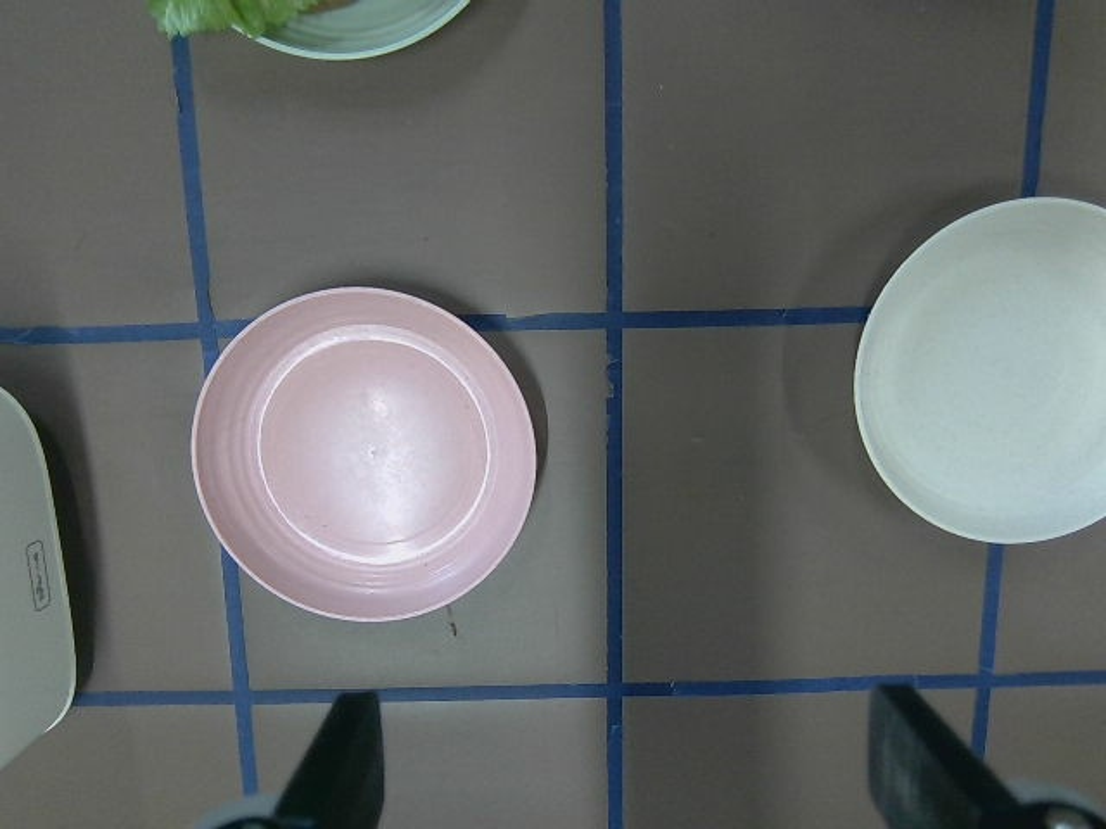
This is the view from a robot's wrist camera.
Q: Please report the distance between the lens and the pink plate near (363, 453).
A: 49.4 centimetres
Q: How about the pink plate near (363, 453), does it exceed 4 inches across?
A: yes
